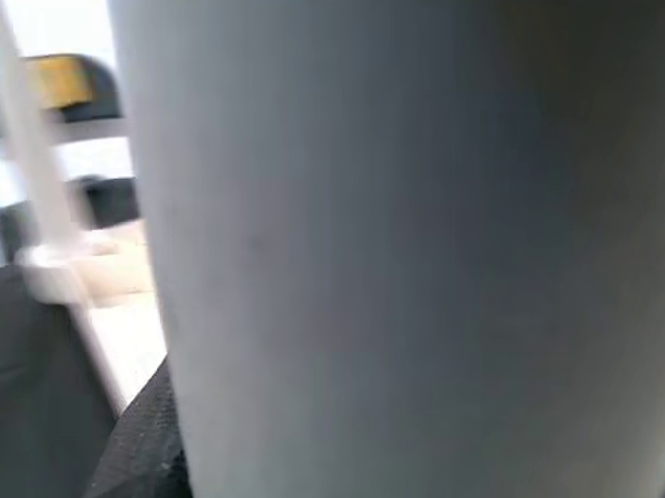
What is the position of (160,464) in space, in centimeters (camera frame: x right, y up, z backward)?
(-2.1, -2.6, -6.6)

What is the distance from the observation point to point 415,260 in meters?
0.048

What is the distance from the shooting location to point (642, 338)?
53 mm

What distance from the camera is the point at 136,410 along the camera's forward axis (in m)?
0.072

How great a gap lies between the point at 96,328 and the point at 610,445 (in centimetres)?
37.4

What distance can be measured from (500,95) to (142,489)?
5.6cm

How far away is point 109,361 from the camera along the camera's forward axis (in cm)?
34.7

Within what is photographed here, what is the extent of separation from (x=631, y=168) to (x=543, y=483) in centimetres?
3.3

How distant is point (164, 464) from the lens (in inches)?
2.58

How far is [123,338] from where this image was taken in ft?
1.219

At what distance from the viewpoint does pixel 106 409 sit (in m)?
0.344

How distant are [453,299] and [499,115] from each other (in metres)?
0.016

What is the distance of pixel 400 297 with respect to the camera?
4.9 cm

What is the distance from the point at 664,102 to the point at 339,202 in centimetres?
2.7

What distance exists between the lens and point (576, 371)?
52mm

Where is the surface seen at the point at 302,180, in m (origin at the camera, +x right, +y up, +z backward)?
(-0.003, 0.006, -0.048)

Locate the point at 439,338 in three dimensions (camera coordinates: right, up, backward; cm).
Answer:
(1.0, -0.8, -5.1)
